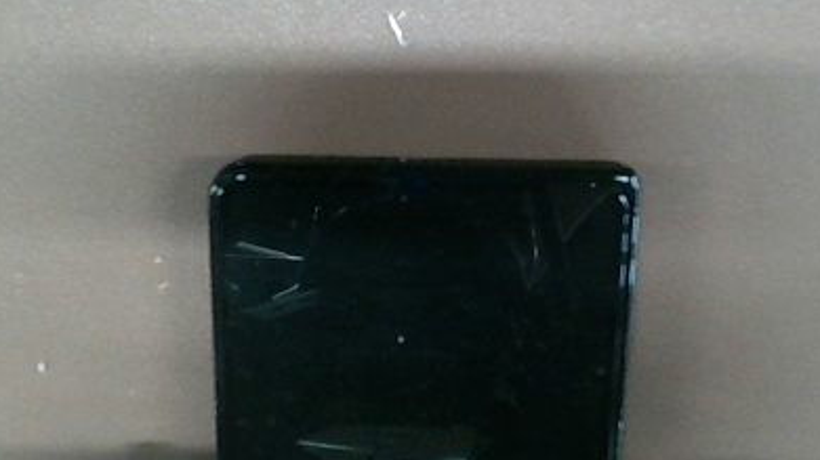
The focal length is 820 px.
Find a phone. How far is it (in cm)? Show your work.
Pixel: (419, 316)
Opposite edges: (217, 428), (621, 428)
Span in the image = 621 - 217 = 404 px
True span ≈ 6.9 cm
Depth = focal length × true span / span in the image = 820 × 6.9 / 404 = 14.0 cm
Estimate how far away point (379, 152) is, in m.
0.143
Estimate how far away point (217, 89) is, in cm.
14.1
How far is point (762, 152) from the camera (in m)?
0.141
